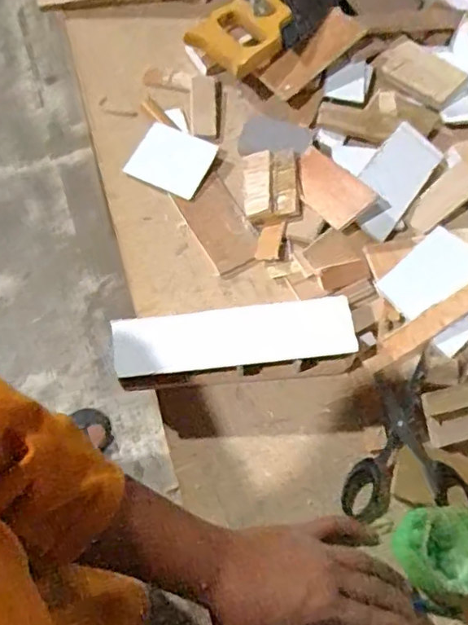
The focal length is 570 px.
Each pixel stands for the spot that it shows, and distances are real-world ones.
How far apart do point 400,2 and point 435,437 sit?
48.3cm

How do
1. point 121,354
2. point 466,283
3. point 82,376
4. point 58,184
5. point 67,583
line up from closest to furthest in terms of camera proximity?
point 67,583 → point 121,354 → point 466,283 → point 82,376 → point 58,184

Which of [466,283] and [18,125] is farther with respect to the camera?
[18,125]

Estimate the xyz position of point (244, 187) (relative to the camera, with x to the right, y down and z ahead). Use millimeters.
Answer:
(10, -130, 595)

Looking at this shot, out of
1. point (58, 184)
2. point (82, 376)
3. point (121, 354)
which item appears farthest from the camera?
point (58, 184)

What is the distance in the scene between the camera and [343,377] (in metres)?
0.527

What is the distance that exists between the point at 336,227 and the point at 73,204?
41.59 inches

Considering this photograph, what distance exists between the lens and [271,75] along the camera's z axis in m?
0.632

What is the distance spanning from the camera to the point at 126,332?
1.561ft

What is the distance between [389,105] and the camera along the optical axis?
63.2cm

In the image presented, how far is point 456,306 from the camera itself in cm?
54.5

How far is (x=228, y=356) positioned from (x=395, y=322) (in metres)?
0.170

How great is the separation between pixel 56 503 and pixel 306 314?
0.805 ft

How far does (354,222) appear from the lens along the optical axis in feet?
1.887

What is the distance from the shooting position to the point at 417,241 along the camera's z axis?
584 mm

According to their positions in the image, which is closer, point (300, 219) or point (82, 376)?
point (300, 219)

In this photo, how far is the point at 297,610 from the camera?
415 millimetres

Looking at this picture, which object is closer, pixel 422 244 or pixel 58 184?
pixel 422 244

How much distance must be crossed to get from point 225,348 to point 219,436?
85 millimetres

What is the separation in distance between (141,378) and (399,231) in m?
0.299

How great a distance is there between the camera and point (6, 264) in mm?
1410

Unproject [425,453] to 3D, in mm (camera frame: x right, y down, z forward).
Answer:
(159, 117, 506)

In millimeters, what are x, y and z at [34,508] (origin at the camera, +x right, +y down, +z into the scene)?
(-126, 123, 358)
